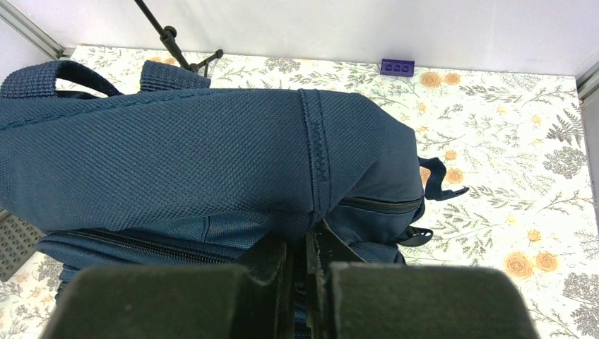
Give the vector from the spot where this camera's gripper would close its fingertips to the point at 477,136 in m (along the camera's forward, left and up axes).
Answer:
(0.387, -0.311, 0.083)

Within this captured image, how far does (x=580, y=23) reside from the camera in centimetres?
46.2

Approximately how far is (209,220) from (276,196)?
0.028 m

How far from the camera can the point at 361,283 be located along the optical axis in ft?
0.107

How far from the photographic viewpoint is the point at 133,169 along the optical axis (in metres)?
0.100

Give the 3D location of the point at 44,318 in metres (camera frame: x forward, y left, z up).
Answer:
(0.515, 0.440, -0.248)

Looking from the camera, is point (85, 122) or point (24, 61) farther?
point (24, 61)

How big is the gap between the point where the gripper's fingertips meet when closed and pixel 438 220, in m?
0.411

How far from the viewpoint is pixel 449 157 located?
0.528m

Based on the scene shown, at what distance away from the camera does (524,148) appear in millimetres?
517

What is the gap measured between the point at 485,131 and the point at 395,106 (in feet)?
0.535

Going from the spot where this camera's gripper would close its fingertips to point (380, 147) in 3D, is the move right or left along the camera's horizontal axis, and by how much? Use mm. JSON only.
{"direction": "right", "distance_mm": 31}

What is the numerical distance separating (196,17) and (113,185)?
61.1 centimetres

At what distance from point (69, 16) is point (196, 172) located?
0.836 m

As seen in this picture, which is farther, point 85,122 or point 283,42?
point 283,42

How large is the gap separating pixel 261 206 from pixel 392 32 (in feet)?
1.797

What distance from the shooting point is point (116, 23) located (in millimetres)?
670

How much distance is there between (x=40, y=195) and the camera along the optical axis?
0.109 m

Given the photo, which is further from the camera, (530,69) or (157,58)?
(157,58)

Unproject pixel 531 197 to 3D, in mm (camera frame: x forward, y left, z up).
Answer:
(486, -368, -39)

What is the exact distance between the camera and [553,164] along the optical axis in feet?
1.644

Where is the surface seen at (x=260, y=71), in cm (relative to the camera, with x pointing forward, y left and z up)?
(65.5, 9.0, 21.8)

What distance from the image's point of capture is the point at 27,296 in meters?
0.534

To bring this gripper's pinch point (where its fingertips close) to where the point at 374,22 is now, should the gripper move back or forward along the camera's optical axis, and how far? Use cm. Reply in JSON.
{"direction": "forward", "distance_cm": 38.7}

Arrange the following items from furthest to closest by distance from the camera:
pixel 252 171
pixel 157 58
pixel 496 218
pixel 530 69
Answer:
1. pixel 157 58
2. pixel 530 69
3. pixel 496 218
4. pixel 252 171

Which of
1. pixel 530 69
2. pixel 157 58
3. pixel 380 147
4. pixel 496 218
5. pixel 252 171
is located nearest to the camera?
pixel 252 171

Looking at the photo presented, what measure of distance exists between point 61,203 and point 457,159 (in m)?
0.549
